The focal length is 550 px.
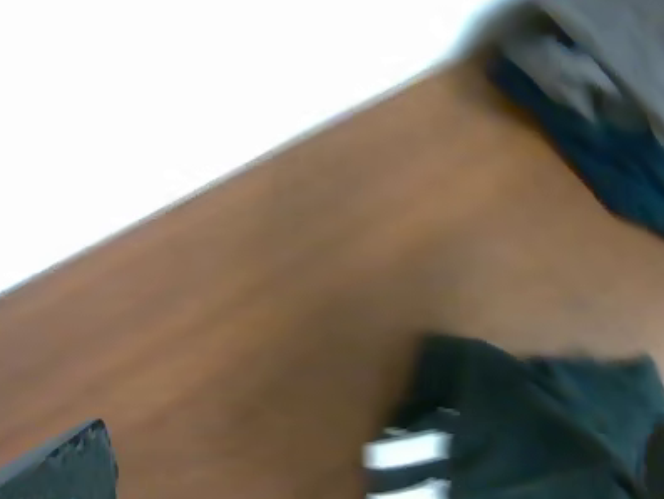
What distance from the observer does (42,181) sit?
0.38m

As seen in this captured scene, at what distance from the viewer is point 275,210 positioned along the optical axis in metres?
0.48

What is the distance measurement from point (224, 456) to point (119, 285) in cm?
16.1

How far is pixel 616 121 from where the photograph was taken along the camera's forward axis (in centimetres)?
45.7

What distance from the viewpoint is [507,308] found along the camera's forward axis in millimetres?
437

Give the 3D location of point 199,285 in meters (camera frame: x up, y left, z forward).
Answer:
(-0.029, 0.105, 0.449)

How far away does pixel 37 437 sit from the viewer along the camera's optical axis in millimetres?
402

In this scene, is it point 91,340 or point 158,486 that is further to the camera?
point 91,340

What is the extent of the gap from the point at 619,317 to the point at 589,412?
0.09 m

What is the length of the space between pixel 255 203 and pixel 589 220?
0.30m

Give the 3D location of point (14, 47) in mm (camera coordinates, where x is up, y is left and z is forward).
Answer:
(105, 165, 298)

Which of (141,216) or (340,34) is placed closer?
(340,34)

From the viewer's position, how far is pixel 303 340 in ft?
1.41

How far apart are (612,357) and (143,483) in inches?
14.42

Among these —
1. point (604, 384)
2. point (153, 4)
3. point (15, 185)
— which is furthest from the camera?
point (604, 384)

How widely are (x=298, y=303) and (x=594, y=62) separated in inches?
12.72

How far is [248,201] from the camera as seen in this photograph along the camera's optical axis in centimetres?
48.1

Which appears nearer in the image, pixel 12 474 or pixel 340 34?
pixel 12 474

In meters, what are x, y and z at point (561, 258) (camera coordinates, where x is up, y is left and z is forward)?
(-0.008, -0.199, 0.455)

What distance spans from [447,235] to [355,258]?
0.08 metres

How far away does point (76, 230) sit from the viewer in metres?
0.44

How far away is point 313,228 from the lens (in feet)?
1.54

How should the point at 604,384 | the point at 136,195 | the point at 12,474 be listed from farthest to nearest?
the point at 136,195, the point at 604,384, the point at 12,474
